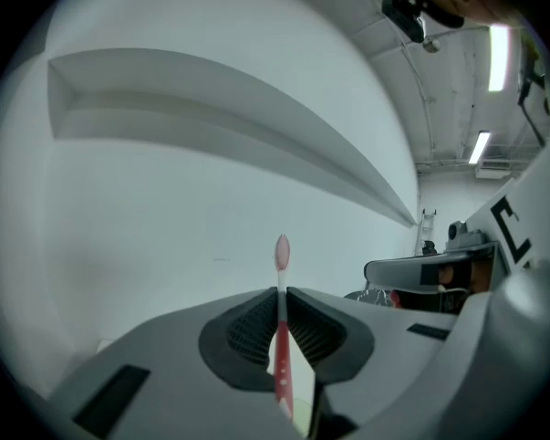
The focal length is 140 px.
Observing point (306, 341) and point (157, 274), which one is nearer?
point (306, 341)

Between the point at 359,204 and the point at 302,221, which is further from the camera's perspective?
the point at 359,204

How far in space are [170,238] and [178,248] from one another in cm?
3.3

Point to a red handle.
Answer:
(282,350)

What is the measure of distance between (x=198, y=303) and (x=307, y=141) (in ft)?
2.14

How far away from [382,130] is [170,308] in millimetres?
1355

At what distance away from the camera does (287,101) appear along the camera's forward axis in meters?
0.28

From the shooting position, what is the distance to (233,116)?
34.7 cm

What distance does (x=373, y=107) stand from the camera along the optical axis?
23.40 inches

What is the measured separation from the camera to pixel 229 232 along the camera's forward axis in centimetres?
38.0

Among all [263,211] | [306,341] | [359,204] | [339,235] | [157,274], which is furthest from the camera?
[359,204]

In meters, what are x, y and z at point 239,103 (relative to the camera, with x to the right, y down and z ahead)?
(-0.099, -0.315, 0.302)

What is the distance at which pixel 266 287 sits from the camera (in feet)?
1.51

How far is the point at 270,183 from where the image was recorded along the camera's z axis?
0.44 metres

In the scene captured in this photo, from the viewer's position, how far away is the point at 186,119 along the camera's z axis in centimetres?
28.2

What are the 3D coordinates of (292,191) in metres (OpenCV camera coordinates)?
(0.062, -0.104, 0.488)

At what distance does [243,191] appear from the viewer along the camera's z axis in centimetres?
39.2

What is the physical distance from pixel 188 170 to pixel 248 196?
179 millimetres
